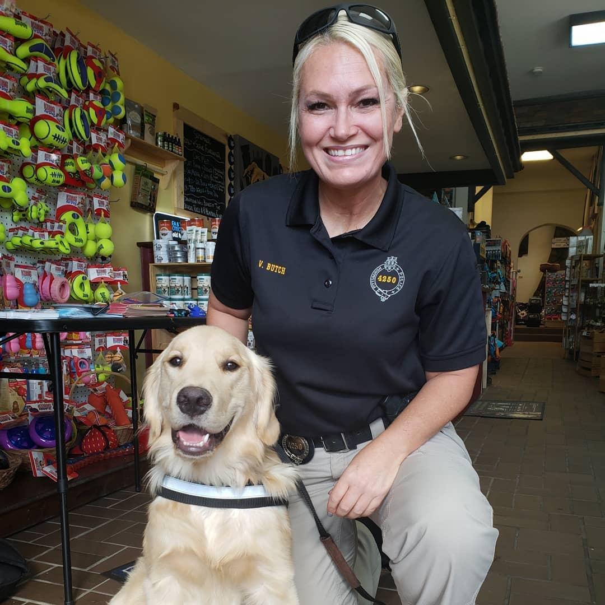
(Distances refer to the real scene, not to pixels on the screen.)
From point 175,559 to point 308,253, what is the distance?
0.90 meters

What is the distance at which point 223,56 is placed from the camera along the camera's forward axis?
4.70 m

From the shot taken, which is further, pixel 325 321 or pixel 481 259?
pixel 481 259

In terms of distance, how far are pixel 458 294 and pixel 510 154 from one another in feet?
21.2

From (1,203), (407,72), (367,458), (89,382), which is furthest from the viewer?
(407,72)

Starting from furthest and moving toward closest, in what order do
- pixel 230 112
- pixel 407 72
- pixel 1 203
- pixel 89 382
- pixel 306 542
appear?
pixel 230 112
pixel 407 72
pixel 89 382
pixel 1 203
pixel 306 542

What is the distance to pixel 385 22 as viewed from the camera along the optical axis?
1.53 metres

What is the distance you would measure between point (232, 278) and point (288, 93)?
171 inches

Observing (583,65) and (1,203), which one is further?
(583,65)

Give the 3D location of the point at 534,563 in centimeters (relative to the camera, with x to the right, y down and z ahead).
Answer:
(108, 122, 249)

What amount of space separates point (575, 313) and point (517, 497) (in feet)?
27.7

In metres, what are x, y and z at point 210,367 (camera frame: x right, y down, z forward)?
(-0.24, 0.17, 1.41)

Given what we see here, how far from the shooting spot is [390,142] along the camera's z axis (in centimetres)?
158

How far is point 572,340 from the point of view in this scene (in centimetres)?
1116

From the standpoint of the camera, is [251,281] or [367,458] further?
[251,281]

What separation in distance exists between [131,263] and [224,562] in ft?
11.5

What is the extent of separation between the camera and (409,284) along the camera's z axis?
152cm

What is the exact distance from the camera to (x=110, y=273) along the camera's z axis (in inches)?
152

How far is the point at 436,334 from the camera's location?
1.55 metres

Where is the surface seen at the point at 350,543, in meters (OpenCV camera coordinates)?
(0.16, 0.80, 1.77)

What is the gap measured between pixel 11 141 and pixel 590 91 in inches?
268

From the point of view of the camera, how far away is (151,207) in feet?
15.2

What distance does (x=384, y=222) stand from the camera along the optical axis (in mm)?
1577
